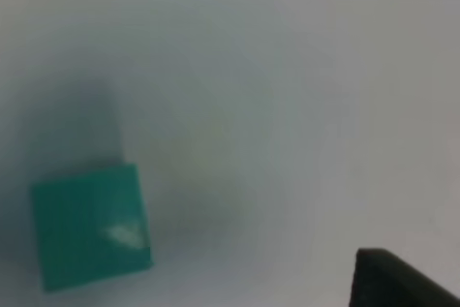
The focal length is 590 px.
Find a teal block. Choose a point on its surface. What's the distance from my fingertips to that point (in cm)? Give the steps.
Where the fingertips would meet: pixel (171, 269), depth ≈ 12.4 cm
Teal block: pixel (88, 215), depth ≈ 21.6 cm
Forward = object depth − fingertip depth = 21.6 − 12.4 = 9.2 cm
Right of the fingertips ≈ -2.8 cm
Down from the fingertips ≈ 0.2 cm
Distance = √(forward² + right² + down²) = √(9.2² + (-2.8)² + 0.2²) = 9.6 cm
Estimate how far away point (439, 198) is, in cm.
27.2
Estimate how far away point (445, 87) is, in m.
0.281
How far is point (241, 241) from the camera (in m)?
0.257
